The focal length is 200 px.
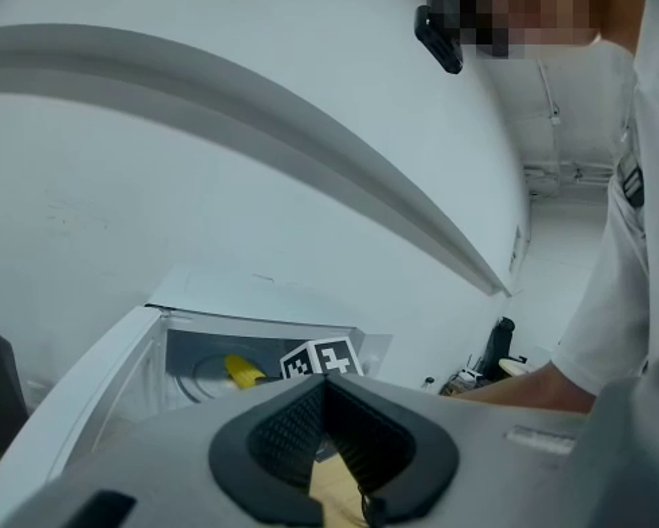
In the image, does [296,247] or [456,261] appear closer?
[296,247]

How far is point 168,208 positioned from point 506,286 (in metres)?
3.059

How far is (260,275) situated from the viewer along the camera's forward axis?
64.6 cm

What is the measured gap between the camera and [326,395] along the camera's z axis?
3.72 inches

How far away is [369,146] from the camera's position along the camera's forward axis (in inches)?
24.31

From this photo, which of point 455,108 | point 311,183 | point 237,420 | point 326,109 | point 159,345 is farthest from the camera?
point 455,108

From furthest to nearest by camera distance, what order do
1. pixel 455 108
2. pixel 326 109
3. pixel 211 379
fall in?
pixel 455 108, pixel 326 109, pixel 211 379

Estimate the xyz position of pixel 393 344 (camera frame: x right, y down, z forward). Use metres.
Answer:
(0.378, 0.465, 1.110)

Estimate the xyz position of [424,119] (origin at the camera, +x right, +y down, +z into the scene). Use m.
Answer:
(0.415, -0.633, 0.750)

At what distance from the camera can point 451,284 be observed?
4.591 ft

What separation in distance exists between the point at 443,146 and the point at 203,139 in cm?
99.9

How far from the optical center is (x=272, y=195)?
0.633m

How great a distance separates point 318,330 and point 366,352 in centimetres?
11.9

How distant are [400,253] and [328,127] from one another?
26.66 inches

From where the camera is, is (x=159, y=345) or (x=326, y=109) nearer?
(x=159, y=345)

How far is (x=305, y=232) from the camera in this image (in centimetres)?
71.6

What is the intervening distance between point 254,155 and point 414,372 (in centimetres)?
163.5

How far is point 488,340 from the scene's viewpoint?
2.388 meters

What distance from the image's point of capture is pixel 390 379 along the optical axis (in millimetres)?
1176

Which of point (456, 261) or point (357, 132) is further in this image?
point (456, 261)

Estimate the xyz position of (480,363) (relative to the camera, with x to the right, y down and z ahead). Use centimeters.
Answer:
(219.6, 138.1, 235.7)

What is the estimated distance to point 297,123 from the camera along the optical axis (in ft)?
1.948

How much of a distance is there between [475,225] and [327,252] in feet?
3.441
